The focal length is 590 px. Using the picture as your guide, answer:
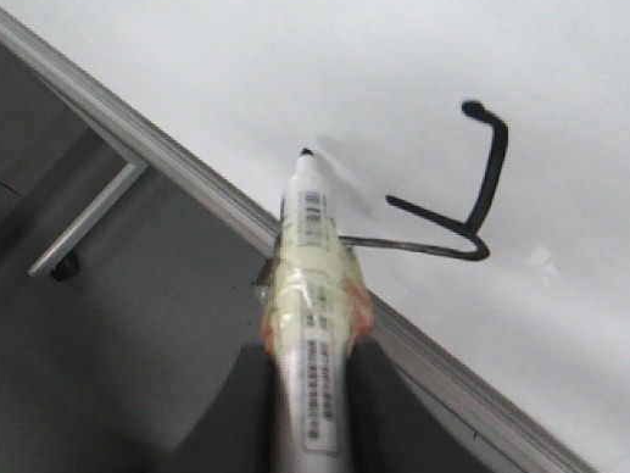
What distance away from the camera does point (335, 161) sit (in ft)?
0.617

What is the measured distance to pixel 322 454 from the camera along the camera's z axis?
93 mm

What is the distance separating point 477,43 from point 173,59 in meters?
0.118

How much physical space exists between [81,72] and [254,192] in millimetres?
102

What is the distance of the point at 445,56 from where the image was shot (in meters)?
0.144

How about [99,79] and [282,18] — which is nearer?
[282,18]

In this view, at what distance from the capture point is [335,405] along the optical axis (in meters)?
0.101

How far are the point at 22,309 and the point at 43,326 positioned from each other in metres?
0.059

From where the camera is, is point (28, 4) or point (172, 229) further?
point (172, 229)

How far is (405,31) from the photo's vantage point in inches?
5.77

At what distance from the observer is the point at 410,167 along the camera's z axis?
17.0cm

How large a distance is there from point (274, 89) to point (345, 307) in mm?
92

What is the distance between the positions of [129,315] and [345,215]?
3.281 ft

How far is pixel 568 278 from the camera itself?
15.5cm

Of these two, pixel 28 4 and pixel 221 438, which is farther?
pixel 28 4

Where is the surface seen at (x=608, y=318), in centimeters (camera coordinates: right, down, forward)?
(7.5, 2.1, 15.4)

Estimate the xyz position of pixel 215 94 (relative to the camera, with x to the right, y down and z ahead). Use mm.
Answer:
(-35, -50, 209)

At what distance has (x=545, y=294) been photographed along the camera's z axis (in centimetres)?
16.2

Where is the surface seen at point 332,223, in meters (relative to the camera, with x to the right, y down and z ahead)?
(0.004, -0.003, 0.146)

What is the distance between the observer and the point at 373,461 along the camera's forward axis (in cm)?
8.3

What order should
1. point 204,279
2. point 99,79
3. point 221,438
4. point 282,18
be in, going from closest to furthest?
point 221,438
point 282,18
point 99,79
point 204,279

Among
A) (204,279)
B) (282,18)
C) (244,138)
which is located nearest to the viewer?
(282,18)
